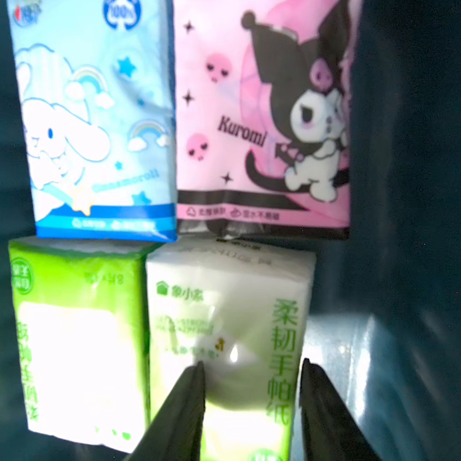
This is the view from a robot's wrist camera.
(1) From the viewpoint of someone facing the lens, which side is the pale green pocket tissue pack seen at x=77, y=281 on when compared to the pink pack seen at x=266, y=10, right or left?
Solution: right
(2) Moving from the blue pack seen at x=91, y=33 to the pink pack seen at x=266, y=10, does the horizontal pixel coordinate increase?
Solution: yes
